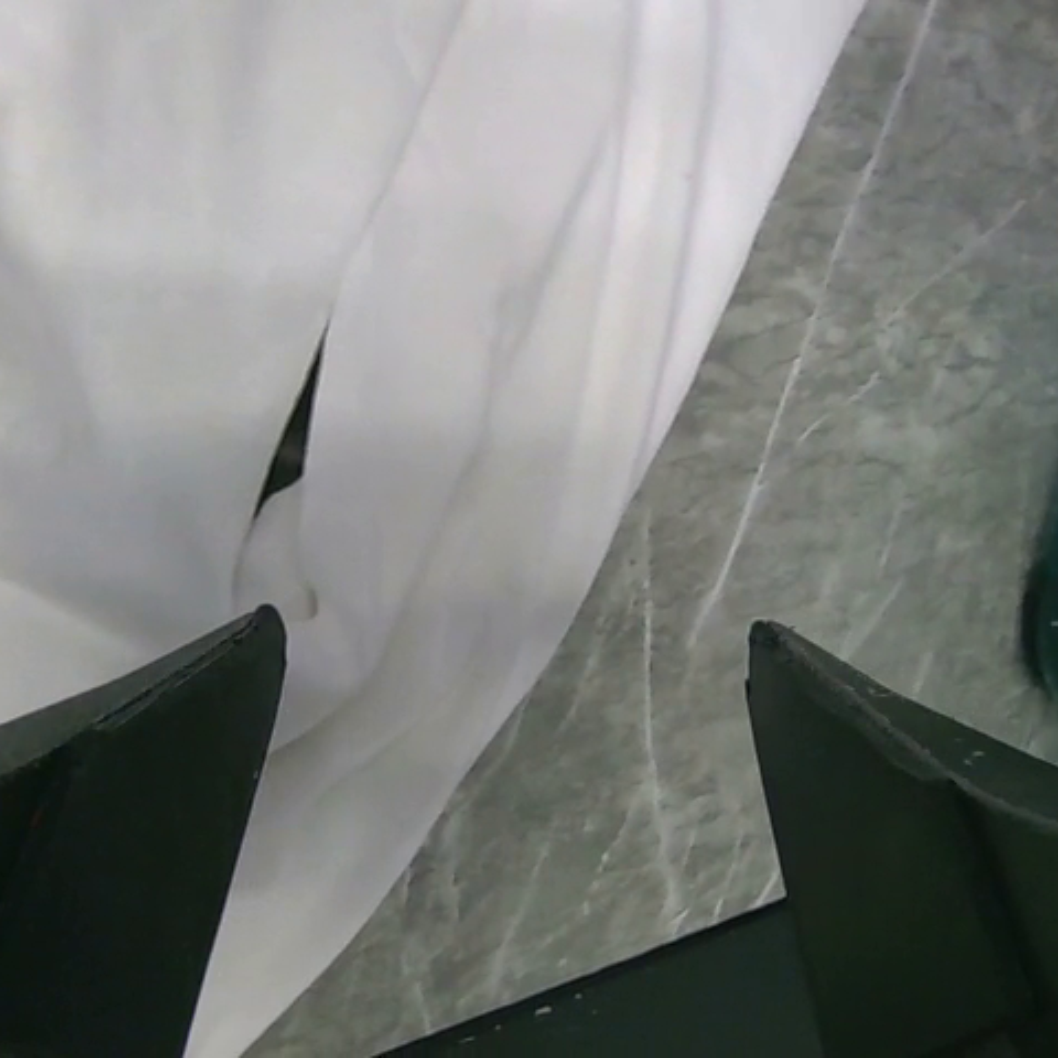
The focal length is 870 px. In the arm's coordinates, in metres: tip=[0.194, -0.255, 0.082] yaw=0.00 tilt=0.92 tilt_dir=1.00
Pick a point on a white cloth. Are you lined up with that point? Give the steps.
White cloth: at (120, 208)
Where the gripper would land if it went straight down: (354, 570)
Offset right in the image ≈ -0.047 m
Offset up in the image ≈ 0.077 m
Image right, in the arm's axes = (cos(yaw), sin(yaw)) = (cos(0.00), sin(0.00)) = (1.000, 0.000)
Image up, in the arm's axes = (-sin(yaw), cos(yaw)) = (0.000, 1.000)
Move = offset right · image right + offset up · image up = -0.047 · (1.000, 0.000) + 0.077 · (0.000, 1.000) = (-0.047, 0.077) m
Goal = tip + move = (0.194, -0.255) + (-0.047, 0.077) = (0.147, -0.178) m
Length of the move = √((-0.047)² + 0.077²) = 0.090 m
Lined up (within 0.02 m)? 0.090 ≥ 0.02, so no
